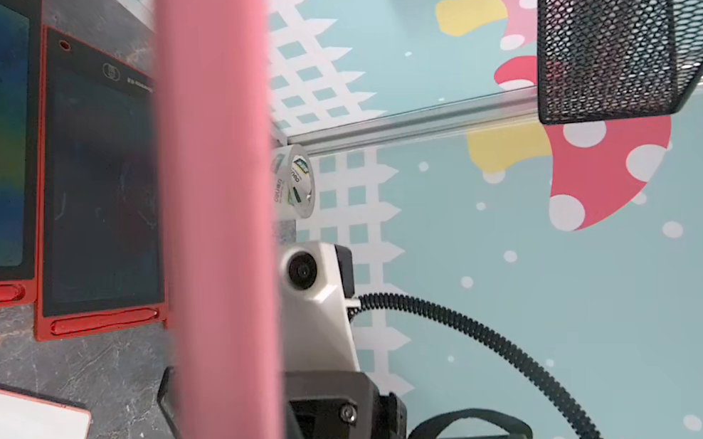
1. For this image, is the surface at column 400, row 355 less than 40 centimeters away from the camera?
Nope
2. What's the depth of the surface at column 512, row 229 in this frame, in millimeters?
The camera is 747 millimeters from the surface at column 512, row 229.
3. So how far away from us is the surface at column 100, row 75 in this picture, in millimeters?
Roughly 381 millimeters.
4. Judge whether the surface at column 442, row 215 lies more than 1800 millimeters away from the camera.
Nope
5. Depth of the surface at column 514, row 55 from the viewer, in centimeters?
It's roughly 65.7 centimeters from the lens.
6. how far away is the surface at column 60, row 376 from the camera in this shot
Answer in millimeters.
316 millimeters from the camera.
